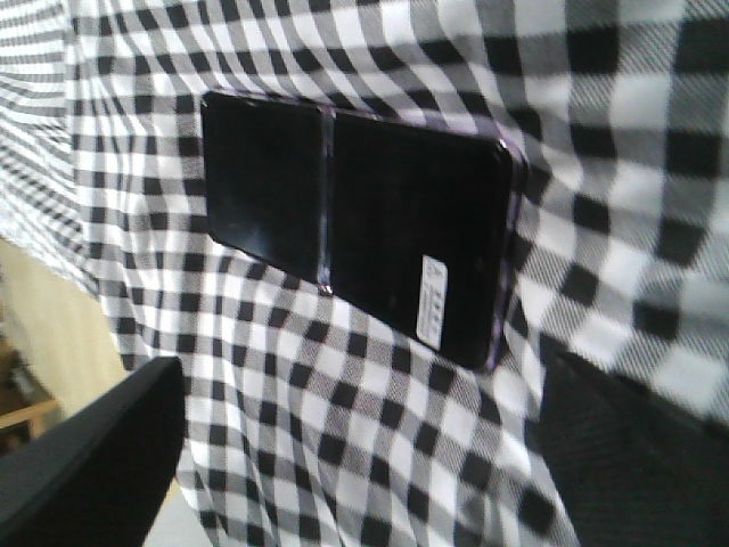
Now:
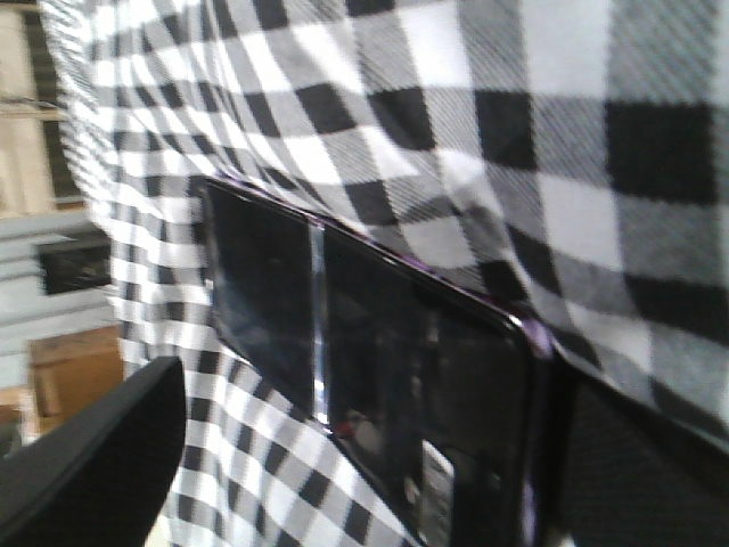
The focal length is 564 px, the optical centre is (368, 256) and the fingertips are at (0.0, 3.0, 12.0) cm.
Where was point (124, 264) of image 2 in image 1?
[91, 191]
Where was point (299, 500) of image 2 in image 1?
[305, 340]
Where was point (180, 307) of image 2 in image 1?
[165, 217]
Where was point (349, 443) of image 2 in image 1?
[347, 288]
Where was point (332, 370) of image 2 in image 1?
[334, 235]
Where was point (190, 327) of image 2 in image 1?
[175, 235]
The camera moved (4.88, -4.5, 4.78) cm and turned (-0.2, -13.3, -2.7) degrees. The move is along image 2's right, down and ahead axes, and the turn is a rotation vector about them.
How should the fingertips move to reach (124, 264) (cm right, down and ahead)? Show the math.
Match in image 1: (91, 191)
Lens distortion: small
Corrected for the turn = (91, 191) rotated by (0.2, 13.3, 2.7) degrees = (242, 185)
Parallax in x = 242 − 124 = 118 px
Pixels from centre = 242 − 368 = -126 px
Depth = (focal length × move right − pixels from centre × move ahead) / parallax = (564 × 4.88 − (-126) × 4.78) / 118 = (2752.32 − (-602.28)) / 118 = 3354.6 / 118 = 28.4 cm
Right of the camera = (x − centre x) × depth / focal length = (124 − 368) × 28.4 / 564 = -12.3 cm
Down from the camera = (y − centre y) × depth / focal length = (264 − 256) × 28.4 / 564 = 0.4 cm
From the fingertips = (right, down, depth) − fingertips = (-12.3, 0.4, 28.4) − (0.0, 3.0, 12.0) = (-12.3, -2.6, 16.4) cm
Between the fingers? no
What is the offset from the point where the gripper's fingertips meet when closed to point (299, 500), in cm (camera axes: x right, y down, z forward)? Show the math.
Match in image 1: (305, 340)
Lens distortion: small
Corrected for the turn = (305, 340) rotated by (0.2, 13.3, 2.7) degrees = (433, 338)
Parallax in y = 338 − 500 = -162 px
Pixels from centre = 338 − 256 = 82 px
Depth = (focal length × move down − pixels from centre × move ahead) / parallax = (564 × (-4.5) − 82 × 4.78) / (-162) = (-2538 − 391.96) / (-162) = -2929.96 / (-162) = 18.1 cm
Right of the camera = (x − centre x) × depth / focal length = (299 − 368) × 18.1 / 564 = -2.2 cm
Down from the camera = (y − centre y) × depth / focal length = (500 − 256) × 18.1 / 564 = 7.8 cm
From the fingertips = (right, down, depth) − fingertips = (-2.2, 7.8, 18.1) − (0.0, 3.0, 12.0) = (-2.2, 4.8, 6.1) cm
Between the fingers? no
